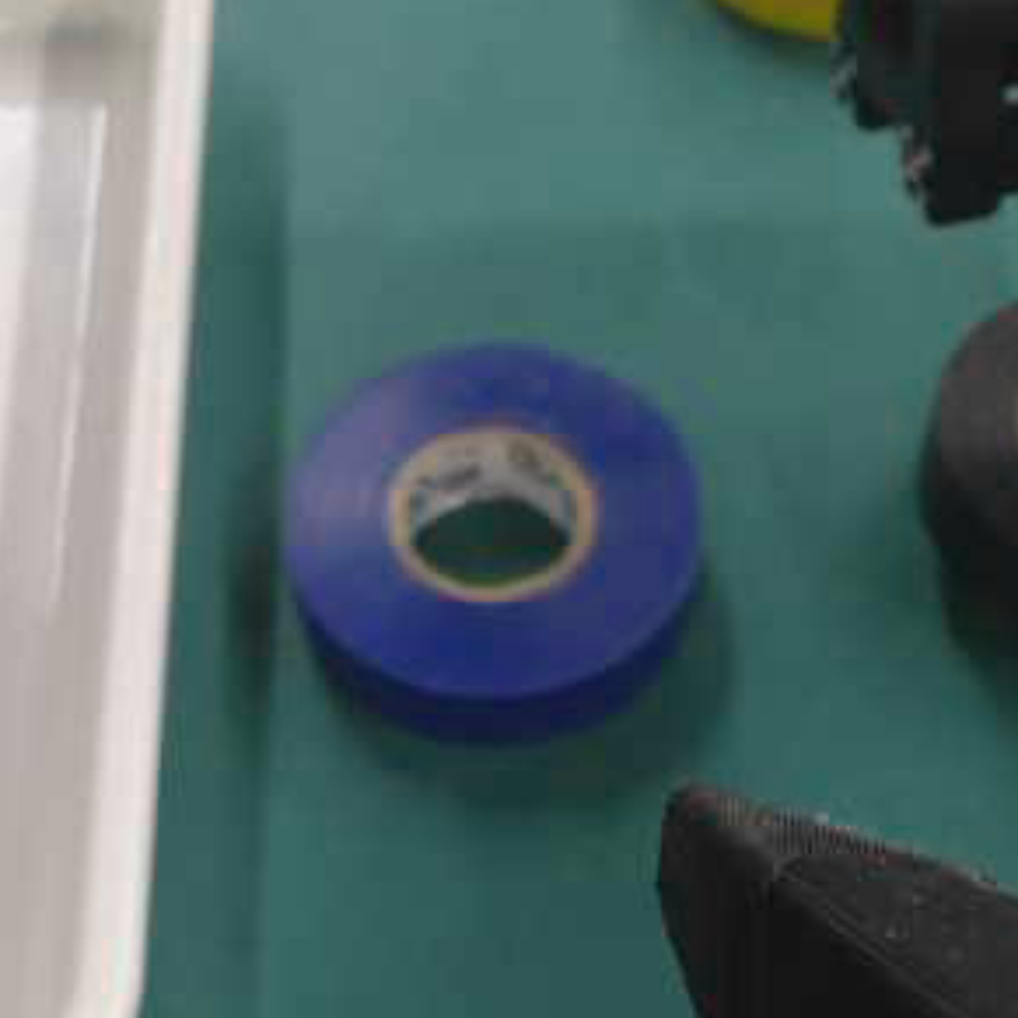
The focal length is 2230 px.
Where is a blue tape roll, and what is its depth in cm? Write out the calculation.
Position in the image: (522, 662)
Endpoints: (288, 543), (697, 543)
Apparent size = 697 - 288 = 409 px
True size: about 7.2 cm
Depth = focal length * true size / apparent size = 2230 * 7.2 / 409 = 39.3 cm
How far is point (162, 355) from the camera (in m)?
0.39
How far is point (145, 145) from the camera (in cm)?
42.7
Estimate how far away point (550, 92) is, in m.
0.47
